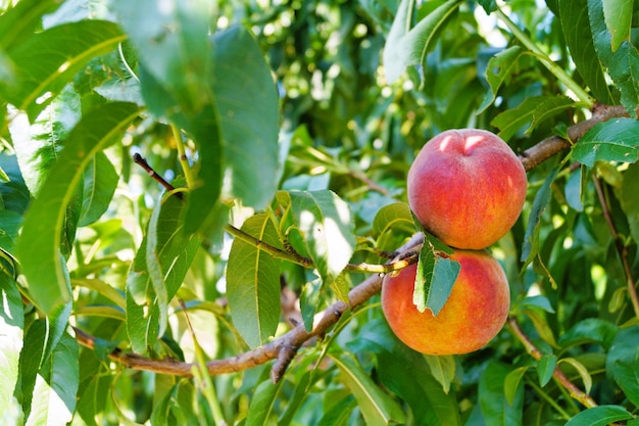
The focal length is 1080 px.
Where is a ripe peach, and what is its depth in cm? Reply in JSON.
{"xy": [457, 313], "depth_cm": 61.1}
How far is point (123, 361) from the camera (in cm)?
69.2
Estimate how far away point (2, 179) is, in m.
0.638
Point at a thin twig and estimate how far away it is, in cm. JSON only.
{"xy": [619, 246], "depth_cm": 81.1}
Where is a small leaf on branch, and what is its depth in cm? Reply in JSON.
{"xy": [434, 276], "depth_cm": 57.2}
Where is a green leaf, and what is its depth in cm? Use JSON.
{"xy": [57, 201], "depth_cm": 47.0}
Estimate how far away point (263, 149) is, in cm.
43.8
